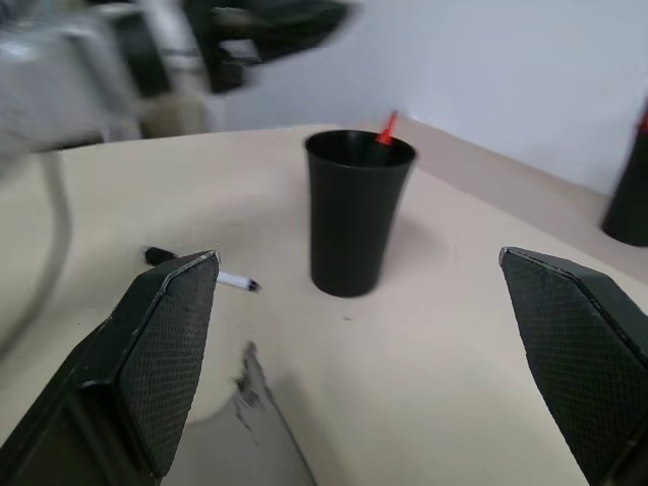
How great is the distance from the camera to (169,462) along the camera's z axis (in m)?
0.070

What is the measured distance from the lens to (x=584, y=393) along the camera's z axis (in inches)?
2.74

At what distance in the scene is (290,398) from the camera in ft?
0.771

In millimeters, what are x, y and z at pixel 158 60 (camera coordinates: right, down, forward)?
(-77, -85, 185)

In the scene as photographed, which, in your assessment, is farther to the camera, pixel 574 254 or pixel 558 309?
pixel 574 254

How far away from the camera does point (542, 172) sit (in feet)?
1.976

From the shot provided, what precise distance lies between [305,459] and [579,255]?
1.117 ft

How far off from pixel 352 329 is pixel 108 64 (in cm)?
21.5

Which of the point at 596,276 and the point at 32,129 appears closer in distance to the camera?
the point at 596,276

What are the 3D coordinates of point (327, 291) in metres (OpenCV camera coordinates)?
(0.002, 0.038, 0.319)

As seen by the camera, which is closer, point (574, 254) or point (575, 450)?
point (575, 450)

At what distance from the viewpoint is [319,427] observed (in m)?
0.220

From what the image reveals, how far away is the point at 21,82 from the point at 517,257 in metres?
0.201

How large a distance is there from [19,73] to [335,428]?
0.226m

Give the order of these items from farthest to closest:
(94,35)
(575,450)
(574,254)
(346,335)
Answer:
1. (574,254)
2. (346,335)
3. (94,35)
4. (575,450)

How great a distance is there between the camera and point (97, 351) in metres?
0.058

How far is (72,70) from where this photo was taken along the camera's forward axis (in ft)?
0.572

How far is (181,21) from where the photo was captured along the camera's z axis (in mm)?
181

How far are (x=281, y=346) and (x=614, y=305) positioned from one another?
22.4 centimetres

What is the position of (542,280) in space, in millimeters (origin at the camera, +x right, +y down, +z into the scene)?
(45, 8, 84)

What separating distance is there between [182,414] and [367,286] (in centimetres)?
25.1

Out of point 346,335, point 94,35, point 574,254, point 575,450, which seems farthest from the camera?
point 574,254

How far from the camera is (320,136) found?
1.024ft
